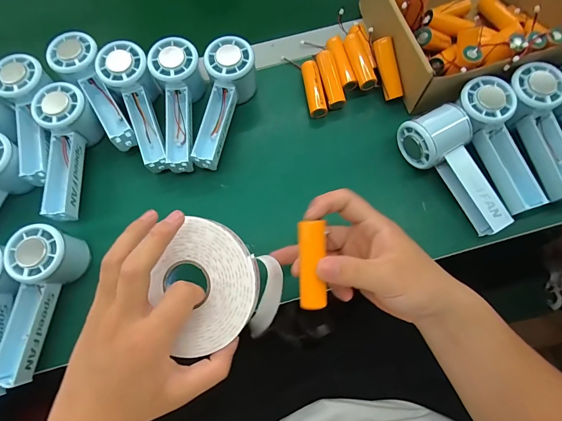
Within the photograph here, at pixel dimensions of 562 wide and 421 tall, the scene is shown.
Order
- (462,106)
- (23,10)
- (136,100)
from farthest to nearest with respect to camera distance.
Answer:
(23,10) > (136,100) > (462,106)

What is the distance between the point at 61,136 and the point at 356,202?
34.1 centimetres

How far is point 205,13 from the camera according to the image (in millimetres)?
1139

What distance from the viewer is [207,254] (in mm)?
287

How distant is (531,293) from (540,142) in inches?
42.91

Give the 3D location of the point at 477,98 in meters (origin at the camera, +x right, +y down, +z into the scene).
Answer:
(0.212, -0.121, 0.364)

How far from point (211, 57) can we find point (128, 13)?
0.96 meters

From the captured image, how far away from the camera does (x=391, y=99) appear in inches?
16.40

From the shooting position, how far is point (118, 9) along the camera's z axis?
108.2 cm

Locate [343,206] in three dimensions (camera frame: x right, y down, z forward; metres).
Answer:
(0.055, -0.004, 0.292)

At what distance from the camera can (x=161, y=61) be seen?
0.38m

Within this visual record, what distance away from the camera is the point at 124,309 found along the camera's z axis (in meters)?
0.24

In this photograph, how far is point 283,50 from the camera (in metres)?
0.46

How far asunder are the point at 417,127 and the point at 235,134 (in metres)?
0.22

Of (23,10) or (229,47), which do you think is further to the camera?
(23,10)

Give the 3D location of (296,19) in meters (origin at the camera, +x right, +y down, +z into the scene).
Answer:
(0.050, -0.615, 1.075)

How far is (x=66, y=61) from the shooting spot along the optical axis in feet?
1.27

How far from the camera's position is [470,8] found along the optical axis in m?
0.44

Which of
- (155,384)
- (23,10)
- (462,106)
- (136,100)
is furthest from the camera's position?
(23,10)

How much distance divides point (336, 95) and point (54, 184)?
0.34 metres

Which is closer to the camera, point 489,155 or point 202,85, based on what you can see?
point 489,155

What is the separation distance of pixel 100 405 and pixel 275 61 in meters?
0.42
